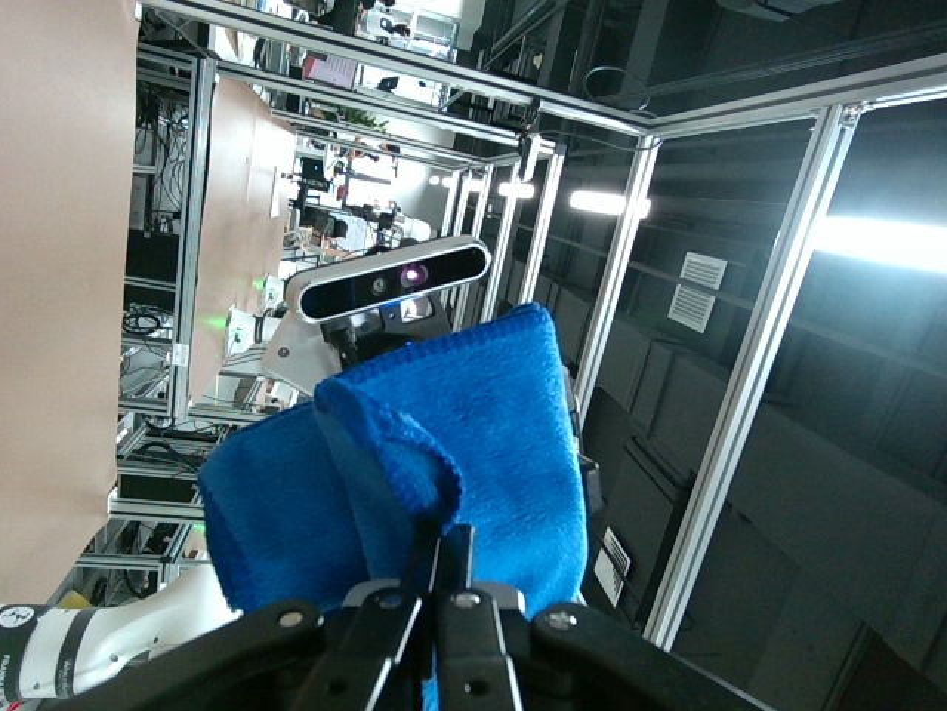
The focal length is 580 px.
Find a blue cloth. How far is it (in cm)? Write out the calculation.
Position in the image: (449, 430)
Edge pixels: (206, 514), (575, 452)
Span in the image = √((575 - 206)² + (514 - 452)²) = 374 px
Actual span ≈ 11.3 cm
Depth = focal length · actual span / span in the image = 580 · 11.3 / 374 = 17.5 cm
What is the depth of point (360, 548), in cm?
16.7
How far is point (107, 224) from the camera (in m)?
1.11
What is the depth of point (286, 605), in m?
0.11
